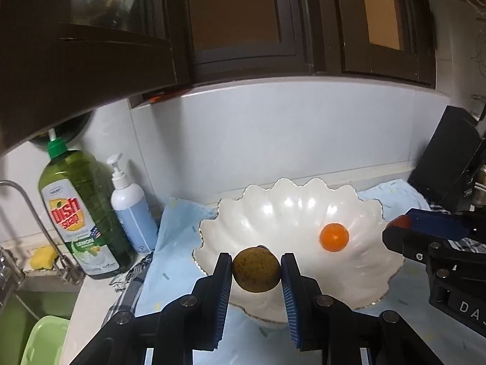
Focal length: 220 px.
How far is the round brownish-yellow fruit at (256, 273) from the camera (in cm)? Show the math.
Real size ≈ 2.5 cm
Edge pixels: (252, 247), (259, 292)
Apparent size = √((259 − 252)² + (292 − 247)²) = 46 px
Depth = focal length × real size ÷ apparent size = 220 × 2.5 ÷ 46 = 12.0 cm
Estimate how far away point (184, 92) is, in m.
0.316
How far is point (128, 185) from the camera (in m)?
0.310
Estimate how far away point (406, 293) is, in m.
0.238
